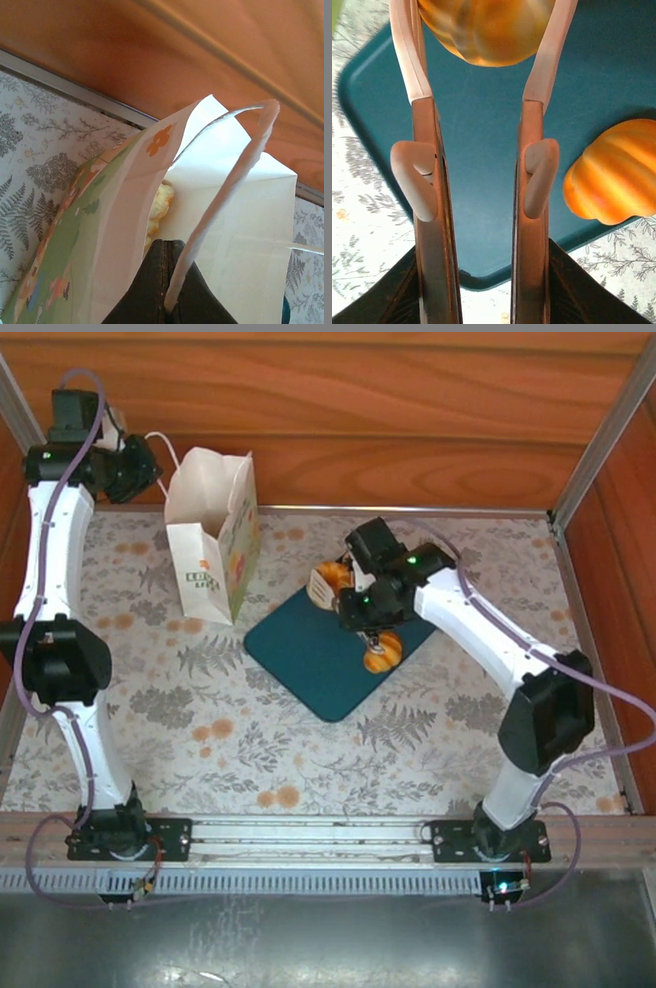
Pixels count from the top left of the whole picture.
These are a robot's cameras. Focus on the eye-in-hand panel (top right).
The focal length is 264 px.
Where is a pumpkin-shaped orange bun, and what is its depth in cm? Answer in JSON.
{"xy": [621, 172], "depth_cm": 18.0}
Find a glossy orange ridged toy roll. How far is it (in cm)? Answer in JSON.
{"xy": [483, 27], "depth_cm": 11.8}
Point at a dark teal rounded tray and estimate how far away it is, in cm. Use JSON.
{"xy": [598, 60], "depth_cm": 21.5}
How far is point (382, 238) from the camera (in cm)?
29.8
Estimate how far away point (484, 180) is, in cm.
25.3
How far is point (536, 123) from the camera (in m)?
0.084
